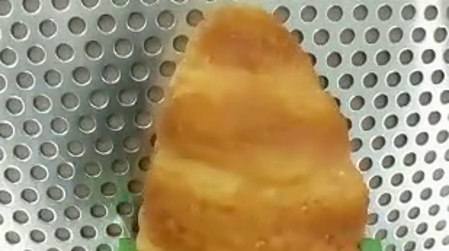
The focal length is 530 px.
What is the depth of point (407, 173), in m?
0.171
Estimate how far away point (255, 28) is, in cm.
11.7
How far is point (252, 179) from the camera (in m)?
0.111
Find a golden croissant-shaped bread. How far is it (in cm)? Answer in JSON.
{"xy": [255, 211], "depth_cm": 11.0}
